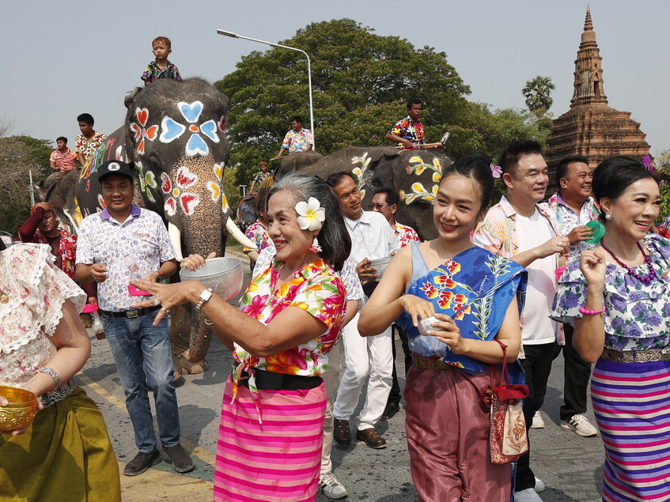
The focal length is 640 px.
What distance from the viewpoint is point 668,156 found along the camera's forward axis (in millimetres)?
26673

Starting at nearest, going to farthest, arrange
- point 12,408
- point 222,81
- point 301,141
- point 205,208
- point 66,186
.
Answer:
point 12,408
point 205,208
point 66,186
point 301,141
point 222,81

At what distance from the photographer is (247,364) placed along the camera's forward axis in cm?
246

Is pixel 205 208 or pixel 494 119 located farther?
pixel 494 119

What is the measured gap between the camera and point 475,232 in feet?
12.5

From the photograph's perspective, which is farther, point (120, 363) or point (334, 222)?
point (120, 363)

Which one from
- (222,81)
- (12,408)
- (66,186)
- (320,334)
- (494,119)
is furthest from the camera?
(494,119)

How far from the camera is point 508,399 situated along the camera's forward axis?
245 centimetres

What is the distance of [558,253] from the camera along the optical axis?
141 inches

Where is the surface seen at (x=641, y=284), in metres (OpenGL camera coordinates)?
(1.37, -0.15, -2.86)

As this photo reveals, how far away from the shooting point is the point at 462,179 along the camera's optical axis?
263 centimetres

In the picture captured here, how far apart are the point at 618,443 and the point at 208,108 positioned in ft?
15.1

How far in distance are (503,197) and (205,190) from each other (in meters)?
2.87

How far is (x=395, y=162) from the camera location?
9.06 metres

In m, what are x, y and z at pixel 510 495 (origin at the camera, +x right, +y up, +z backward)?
(0.72, -1.00, -2.61)

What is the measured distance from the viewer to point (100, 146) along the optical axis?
23.1ft

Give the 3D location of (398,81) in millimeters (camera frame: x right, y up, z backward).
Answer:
(3316, 8929, -33479)

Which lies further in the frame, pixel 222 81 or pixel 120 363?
pixel 222 81

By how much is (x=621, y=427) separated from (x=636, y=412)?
9 cm

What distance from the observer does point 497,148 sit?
141ft

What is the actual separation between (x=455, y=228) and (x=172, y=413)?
101 inches

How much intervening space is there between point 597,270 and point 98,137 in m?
6.93

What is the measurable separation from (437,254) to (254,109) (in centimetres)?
3062
